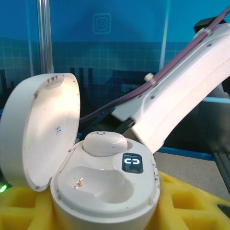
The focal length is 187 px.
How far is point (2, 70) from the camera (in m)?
0.65
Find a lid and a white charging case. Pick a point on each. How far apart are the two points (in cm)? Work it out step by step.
Lid: at (38, 132), depth ≈ 7.3 cm
White charging case: at (108, 191), depth ≈ 6.3 cm
Offset in the image plane ≈ 3.3 cm
Depth offset = 7.3 - 6.3 = 1.0 cm
Straight-line distance = √(offset in the image plane² + depth offset²) = √(3.3² + 1.0²) = 3.4 cm
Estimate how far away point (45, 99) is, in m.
0.08
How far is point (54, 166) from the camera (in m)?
0.08
